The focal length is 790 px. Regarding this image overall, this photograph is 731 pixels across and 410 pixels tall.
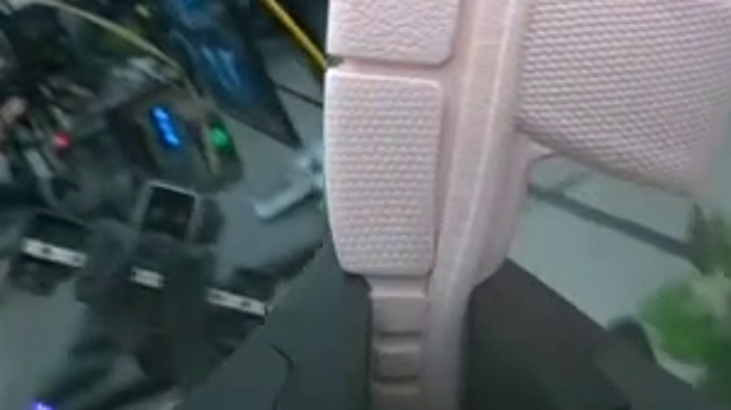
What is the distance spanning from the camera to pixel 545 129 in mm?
89

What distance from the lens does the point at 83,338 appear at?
53.72 inches

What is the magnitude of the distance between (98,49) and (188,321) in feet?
14.197

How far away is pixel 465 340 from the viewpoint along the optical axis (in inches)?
3.60

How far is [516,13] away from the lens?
8.4 centimetres

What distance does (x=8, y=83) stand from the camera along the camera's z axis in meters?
4.488

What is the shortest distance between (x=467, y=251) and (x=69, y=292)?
51.8cm

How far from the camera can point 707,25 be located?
0.282 feet

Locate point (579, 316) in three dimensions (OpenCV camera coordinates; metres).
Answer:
(0.021, 0.011, 0.081)

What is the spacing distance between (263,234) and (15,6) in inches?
145.61

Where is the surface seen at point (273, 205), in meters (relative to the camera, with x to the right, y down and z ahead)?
(-0.165, -0.002, 1.400)

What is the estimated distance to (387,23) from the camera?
8.4 cm

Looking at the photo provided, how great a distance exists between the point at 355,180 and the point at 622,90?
0.031 metres

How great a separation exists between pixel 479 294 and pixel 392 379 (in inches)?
0.60

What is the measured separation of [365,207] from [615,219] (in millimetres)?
3299

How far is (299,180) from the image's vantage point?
1.448m

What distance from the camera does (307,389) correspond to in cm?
6.5

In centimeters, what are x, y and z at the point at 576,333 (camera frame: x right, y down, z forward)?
(2.0, 1.2, 7.7)
